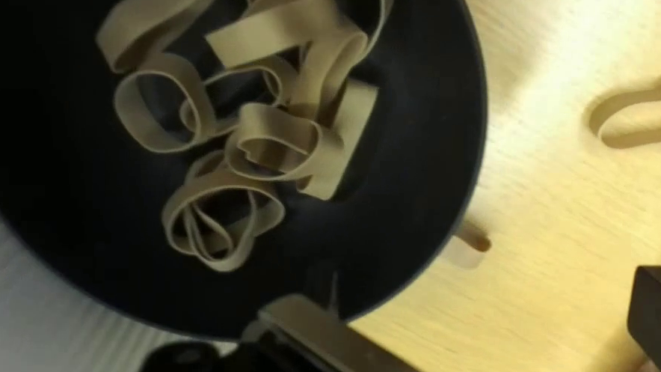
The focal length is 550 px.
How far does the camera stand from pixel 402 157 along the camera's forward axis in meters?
0.23

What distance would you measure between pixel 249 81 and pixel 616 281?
206 mm

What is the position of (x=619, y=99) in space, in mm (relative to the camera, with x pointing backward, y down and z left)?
(-226, -37, -123)

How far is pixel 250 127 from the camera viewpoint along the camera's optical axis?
216 millimetres

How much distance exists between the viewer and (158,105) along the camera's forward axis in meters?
0.24

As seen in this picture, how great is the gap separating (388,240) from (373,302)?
0.03 metres

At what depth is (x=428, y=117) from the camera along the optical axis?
0.707 ft

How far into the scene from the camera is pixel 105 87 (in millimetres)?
235

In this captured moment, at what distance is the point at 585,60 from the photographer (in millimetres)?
222

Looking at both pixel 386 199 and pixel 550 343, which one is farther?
pixel 550 343

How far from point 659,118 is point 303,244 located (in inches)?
6.51

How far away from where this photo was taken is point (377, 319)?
11.65 inches

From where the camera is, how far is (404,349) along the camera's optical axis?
30.3 cm

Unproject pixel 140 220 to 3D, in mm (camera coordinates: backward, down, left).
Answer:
(-244, 15, 81)

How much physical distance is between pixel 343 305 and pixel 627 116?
14.7 centimetres

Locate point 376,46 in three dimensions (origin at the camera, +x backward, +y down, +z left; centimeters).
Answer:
(-22.2, -5.6, -1.9)

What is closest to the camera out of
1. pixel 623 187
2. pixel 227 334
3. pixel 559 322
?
pixel 227 334

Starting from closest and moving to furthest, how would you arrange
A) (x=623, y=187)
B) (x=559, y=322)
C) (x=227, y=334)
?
(x=227, y=334), (x=623, y=187), (x=559, y=322)

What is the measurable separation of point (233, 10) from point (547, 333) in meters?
0.23

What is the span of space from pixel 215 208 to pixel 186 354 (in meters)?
0.14

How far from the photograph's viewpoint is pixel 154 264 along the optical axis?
0.23 meters

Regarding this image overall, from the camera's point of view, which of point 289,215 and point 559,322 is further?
point 559,322
